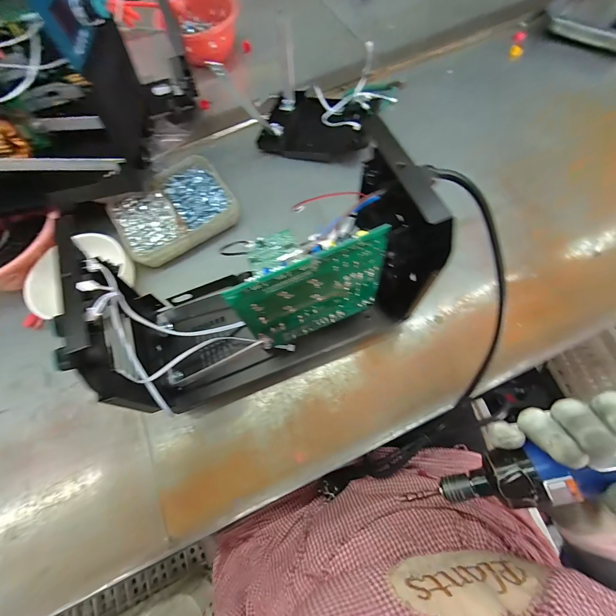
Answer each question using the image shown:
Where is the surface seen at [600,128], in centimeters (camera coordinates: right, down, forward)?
(35.5, -21.8, 36.6)

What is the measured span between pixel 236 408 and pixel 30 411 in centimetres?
27.8

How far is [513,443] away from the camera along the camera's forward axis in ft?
0.71

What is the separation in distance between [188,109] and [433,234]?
592mm

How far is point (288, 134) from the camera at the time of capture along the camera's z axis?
0.56 metres

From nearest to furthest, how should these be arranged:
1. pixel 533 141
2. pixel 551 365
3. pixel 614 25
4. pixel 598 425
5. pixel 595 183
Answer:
pixel 598 425 < pixel 595 183 < pixel 533 141 < pixel 614 25 < pixel 551 365

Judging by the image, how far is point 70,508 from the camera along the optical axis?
0.36 m

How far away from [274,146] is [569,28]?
0.61 metres

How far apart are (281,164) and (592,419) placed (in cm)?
54.3

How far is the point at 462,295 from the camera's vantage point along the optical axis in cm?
42.2

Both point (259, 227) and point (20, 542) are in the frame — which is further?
point (259, 227)

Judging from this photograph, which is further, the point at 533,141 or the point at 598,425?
the point at 533,141

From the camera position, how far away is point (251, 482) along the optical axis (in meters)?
0.36

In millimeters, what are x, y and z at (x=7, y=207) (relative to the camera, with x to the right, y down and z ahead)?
(-472, -157, 472)

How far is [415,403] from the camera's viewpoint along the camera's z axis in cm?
38.2

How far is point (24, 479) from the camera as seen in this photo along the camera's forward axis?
0.38 meters

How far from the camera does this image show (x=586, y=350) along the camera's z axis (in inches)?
35.35

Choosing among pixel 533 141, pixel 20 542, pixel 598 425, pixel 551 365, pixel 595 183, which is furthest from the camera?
pixel 551 365

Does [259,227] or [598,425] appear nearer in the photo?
[598,425]

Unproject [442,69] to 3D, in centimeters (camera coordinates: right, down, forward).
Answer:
(27.1, -48.1, 60.6)

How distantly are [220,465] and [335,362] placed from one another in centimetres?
19.3

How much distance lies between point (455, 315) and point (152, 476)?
0.45 m

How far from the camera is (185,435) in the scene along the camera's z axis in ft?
1.27
